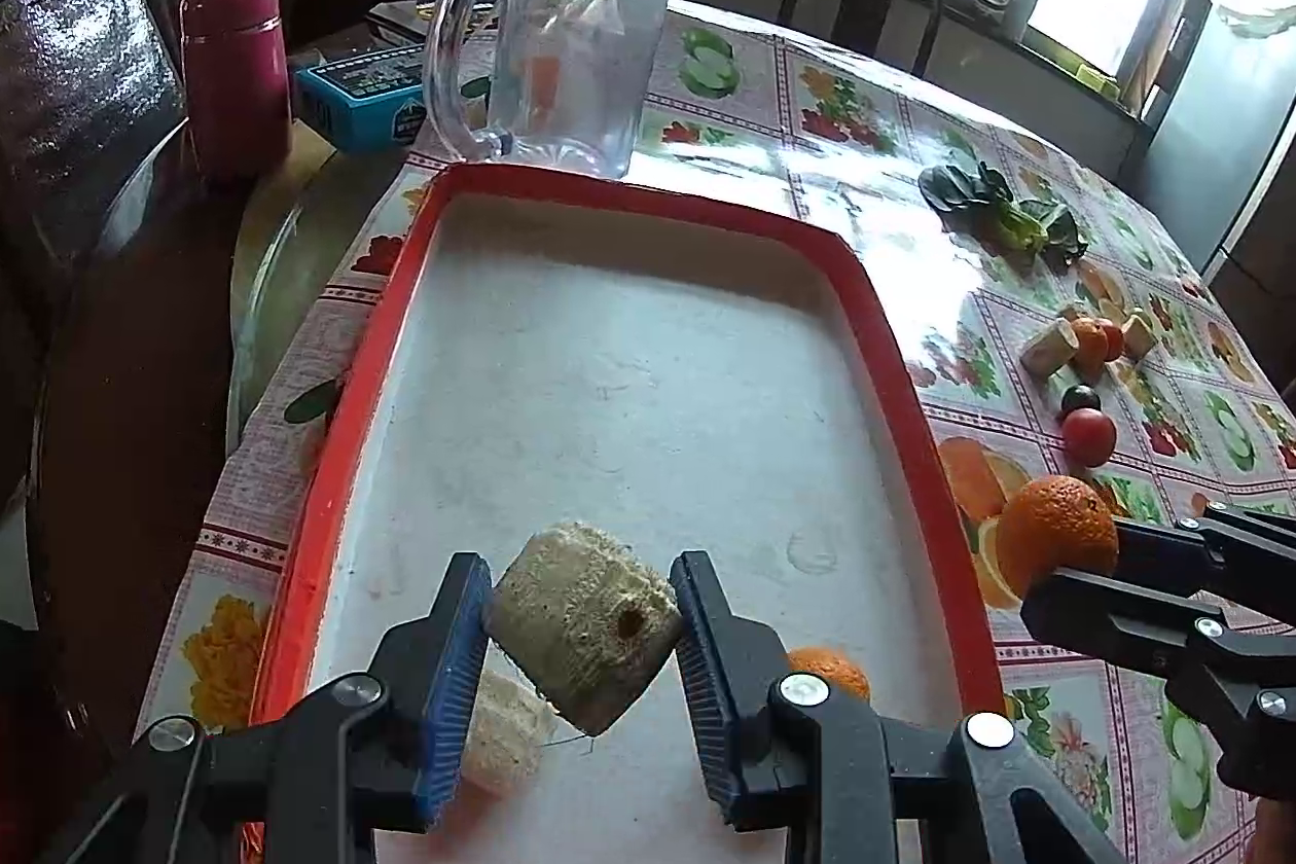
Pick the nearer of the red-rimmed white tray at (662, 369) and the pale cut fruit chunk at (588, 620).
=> the pale cut fruit chunk
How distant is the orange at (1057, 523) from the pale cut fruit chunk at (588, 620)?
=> 11.3 centimetres
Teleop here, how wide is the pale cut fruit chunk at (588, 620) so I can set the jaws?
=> 3.0 centimetres
